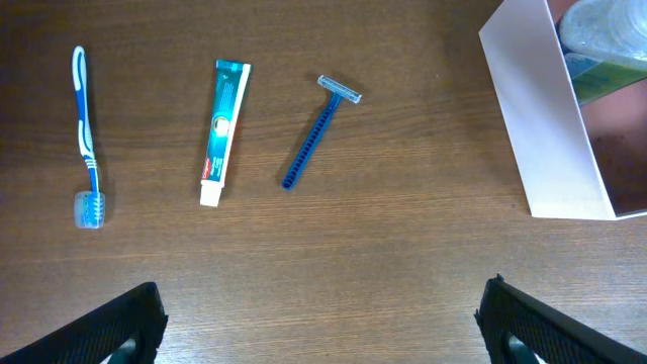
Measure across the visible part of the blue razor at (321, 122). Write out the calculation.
True size: about 11.2 cm
Edge pixels: (287, 189), (341, 85)
Size in pixels = sqrt((341 - 287)^2 + (189 - 85)^2) = 117 px
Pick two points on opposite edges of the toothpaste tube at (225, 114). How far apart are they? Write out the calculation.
True size: about 14.4 cm
Edge pixels: (211, 205), (234, 62)
Size in pixels = sqrt((234 - 211)^2 + (205 - 62)^2) = 145 px
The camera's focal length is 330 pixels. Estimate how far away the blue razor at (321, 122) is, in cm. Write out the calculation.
Depth = focal length * true size / size in pixels = 330 * 11.2 / 117 = 31.6 cm
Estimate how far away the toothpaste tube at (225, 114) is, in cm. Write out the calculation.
Depth = focal length * true size / size in pixels = 330 * 14.4 / 145 = 32.8 cm
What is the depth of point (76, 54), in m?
0.331
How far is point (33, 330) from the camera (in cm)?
32.0
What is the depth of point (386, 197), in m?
0.316
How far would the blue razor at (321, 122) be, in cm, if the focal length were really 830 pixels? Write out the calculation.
Depth = focal length * true size / size in pixels = 830 * 11.2 / 117 = 79.5 cm
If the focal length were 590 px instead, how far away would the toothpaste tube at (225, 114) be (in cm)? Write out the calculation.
Depth = focal length * true size / size in pixels = 590 * 14.4 / 145 = 58.6 cm
